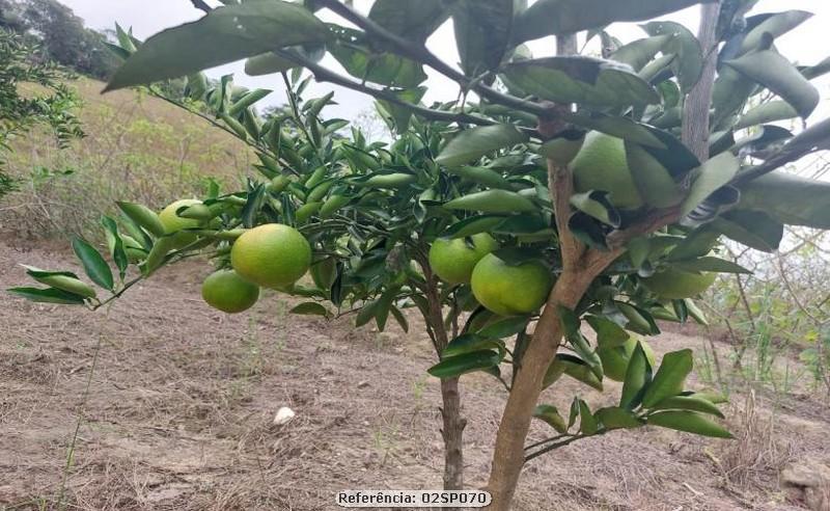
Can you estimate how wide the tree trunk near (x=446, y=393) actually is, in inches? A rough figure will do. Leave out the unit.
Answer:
1
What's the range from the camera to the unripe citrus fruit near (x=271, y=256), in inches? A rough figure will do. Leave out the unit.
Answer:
25
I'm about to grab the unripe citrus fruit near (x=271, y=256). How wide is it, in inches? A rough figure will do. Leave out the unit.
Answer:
3
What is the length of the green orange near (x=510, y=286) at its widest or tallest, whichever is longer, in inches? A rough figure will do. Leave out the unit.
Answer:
3
